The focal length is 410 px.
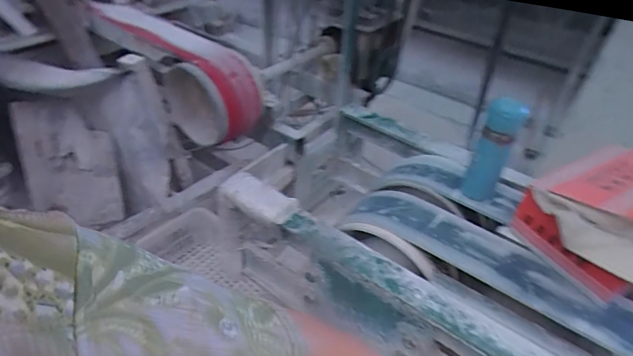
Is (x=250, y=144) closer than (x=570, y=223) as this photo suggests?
No

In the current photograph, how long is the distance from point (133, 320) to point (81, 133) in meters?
1.473

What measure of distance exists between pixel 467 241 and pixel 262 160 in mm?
949

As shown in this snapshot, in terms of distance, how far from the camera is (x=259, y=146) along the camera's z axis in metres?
1.692

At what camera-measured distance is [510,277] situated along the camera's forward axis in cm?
69.5

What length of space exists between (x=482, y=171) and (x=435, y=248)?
0.665 ft

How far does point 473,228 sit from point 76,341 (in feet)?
2.405

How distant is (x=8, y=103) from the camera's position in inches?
54.95

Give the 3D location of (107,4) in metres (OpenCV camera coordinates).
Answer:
(-0.619, -0.514, 1.218)

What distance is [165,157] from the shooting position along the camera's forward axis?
1355mm

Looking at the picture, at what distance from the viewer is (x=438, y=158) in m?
0.940

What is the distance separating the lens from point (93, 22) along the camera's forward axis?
1304 millimetres

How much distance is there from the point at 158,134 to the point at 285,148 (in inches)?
17.31

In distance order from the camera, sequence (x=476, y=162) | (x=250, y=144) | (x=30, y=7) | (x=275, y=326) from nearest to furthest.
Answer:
(x=275, y=326)
(x=476, y=162)
(x=30, y=7)
(x=250, y=144)

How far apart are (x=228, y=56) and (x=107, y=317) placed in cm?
115.7

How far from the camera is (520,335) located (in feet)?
2.046

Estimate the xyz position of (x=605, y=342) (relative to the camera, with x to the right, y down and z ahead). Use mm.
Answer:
(429, 245, 610)

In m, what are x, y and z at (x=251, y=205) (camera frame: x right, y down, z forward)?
(-0.127, 0.053, 0.809)

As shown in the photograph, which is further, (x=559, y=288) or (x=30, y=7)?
(x=30, y=7)

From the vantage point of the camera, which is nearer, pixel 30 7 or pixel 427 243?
pixel 427 243

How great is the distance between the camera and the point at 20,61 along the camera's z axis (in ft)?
3.913

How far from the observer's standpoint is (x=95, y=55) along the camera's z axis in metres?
1.395

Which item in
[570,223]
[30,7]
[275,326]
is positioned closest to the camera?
[275,326]
